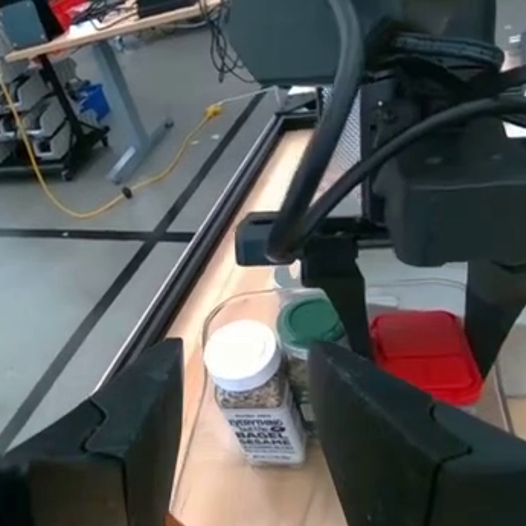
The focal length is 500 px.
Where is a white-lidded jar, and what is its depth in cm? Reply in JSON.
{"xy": [241, 351], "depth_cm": 29.3}
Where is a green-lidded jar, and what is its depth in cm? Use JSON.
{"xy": [310, 322], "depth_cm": 29.3}
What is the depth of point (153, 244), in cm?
226.2
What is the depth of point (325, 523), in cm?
31.1
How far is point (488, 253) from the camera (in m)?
0.169
